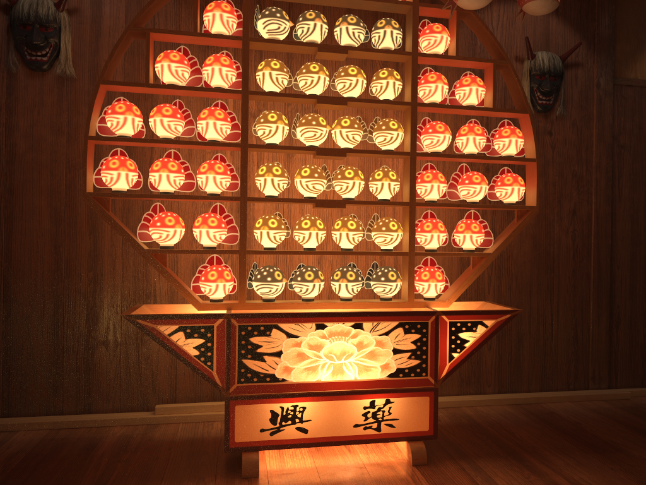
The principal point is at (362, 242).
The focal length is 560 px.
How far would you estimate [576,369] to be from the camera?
3.34 metres

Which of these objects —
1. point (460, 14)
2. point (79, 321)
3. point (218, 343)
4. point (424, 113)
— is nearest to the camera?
point (218, 343)

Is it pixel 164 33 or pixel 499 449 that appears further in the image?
pixel 499 449

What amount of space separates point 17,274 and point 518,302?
2.64 meters

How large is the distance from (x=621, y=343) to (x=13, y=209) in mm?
3434

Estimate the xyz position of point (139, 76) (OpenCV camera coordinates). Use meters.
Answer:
(-1.12, -0.83, 2.80)

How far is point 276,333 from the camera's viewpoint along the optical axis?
221 cm

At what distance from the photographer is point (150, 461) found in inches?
89.4

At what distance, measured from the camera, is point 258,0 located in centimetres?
293

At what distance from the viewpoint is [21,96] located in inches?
106

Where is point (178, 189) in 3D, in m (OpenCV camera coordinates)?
(-0.78, -0.22, 2.36)

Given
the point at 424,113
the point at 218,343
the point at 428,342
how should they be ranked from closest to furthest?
the point at 218,343, the point at 428,342, the point at 424,113

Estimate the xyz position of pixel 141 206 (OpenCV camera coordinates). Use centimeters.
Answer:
(-111, -18, 281)

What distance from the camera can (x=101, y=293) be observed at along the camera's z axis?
2.77 meters

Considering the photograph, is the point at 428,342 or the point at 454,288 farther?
the point at 454,288

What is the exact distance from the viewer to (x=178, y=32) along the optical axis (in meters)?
2.25

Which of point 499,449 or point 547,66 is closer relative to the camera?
point 499,449

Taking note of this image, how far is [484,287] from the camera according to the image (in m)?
3.21

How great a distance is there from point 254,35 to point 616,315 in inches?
104

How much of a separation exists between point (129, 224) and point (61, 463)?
3.69 ft

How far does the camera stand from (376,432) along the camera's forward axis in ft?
7.57

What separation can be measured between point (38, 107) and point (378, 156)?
1682 millimetres

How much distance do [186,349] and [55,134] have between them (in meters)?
1.38
